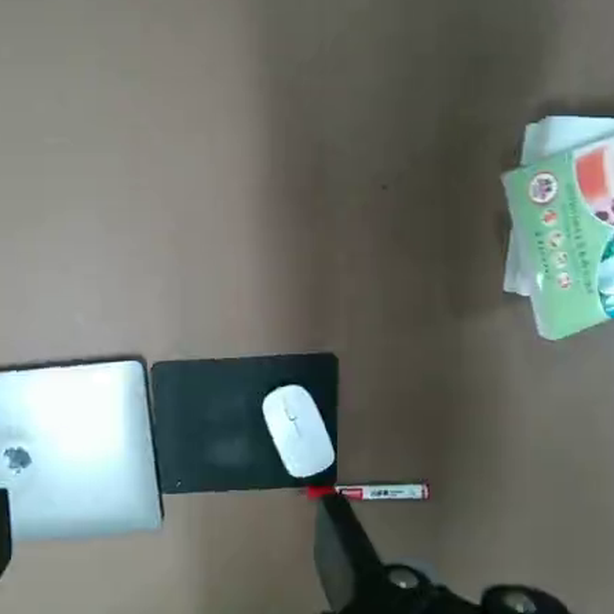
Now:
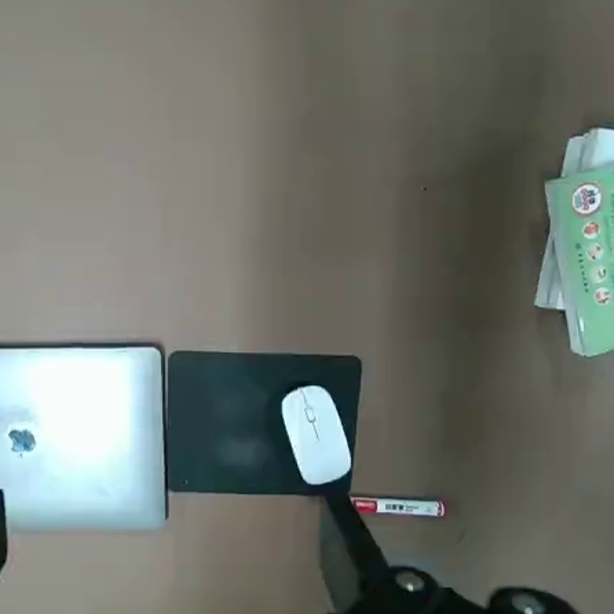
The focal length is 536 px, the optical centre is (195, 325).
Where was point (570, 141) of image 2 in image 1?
[527, 129]
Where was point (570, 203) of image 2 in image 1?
[527, 192]
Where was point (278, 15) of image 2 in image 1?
[230, 27]
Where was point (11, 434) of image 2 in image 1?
[6, 452]
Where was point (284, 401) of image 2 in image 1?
[265, 401]
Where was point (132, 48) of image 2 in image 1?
[89, 71]
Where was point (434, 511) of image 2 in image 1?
[418, 494]
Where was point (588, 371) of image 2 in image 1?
[555, 353]
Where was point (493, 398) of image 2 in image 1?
[468, 383]
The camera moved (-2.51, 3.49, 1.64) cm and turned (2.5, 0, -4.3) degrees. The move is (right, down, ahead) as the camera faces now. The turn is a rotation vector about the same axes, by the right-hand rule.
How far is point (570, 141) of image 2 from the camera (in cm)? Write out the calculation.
Match in image 1: (527, 129)
Lens distortion: small
Without the rotation = (527, 129) rotated by (-2.5, 0, 4.3) degrees = (535, 180)
Parallax in y = 180 - 141 = 39 px
Pixels from centre = 180 - 325 = -145 px
Depth = (focal length × move down - pixels from centre × move ahead) / parallax = (536 × 3.49 - (-145) × 1.64) / 39 = (1870.64 - (-237.8)) / 39 = 2108.44 / 39 = 54.1 cm
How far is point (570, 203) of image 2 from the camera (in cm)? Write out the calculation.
Match in image 1: (527, 192)
Lens distortion: small
Without the rotation = (527, 192) rotated by (-2.5, 0, 4.3) degrees = (532, 241)
Parallax in x = 532 - 570 = -38 px
Pixels from centre = 532 - 195 = 337 px
Depth = (focal length × move right - pixels from centre × move ahead) / parallax = (536 × (-2.51) - 337 × 1.64) / (-38) = (-1345.36 - 552.68) / (-38) = -1898.04 / (-38) = 49.9 cm
